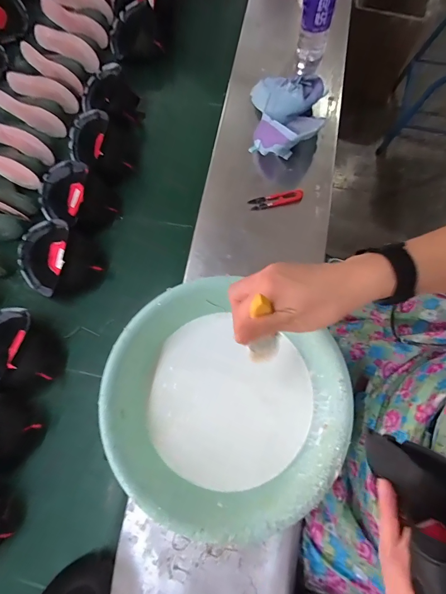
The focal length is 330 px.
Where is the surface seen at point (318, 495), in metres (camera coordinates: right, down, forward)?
(0.106, 0.222, 0.372)

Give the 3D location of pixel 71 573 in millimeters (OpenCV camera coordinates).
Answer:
(-215, 391, 472)

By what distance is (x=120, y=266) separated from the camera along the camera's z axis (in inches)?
25.15

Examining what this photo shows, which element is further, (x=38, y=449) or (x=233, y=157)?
(x=233, y=157)

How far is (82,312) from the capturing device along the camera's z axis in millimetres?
601

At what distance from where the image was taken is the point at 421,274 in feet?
1.019

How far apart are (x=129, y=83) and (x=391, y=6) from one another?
1095mm

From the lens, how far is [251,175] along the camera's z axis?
65.1 cm

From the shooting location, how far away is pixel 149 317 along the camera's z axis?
458 millimetres

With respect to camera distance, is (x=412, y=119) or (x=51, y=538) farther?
(x=412, y=119)

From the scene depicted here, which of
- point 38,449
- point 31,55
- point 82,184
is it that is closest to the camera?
point 38,449

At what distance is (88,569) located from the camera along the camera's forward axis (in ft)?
1.533

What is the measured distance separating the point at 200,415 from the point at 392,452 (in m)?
0.290

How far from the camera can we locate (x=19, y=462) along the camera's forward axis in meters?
0.530

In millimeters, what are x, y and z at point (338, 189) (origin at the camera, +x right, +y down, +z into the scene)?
(489, -453, 1408)

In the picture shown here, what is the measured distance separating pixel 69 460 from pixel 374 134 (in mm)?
1916

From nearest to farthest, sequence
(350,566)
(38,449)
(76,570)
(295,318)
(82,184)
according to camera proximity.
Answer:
(295,318), (350,566), (76,570), (38,449), (82,184)

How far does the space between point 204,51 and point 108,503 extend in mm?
910

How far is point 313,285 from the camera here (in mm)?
296

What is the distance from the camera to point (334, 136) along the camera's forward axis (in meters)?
0.672

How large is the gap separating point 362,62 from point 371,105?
0.259 metres

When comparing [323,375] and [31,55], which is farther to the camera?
[31,55]

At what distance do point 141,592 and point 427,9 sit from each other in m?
1.758
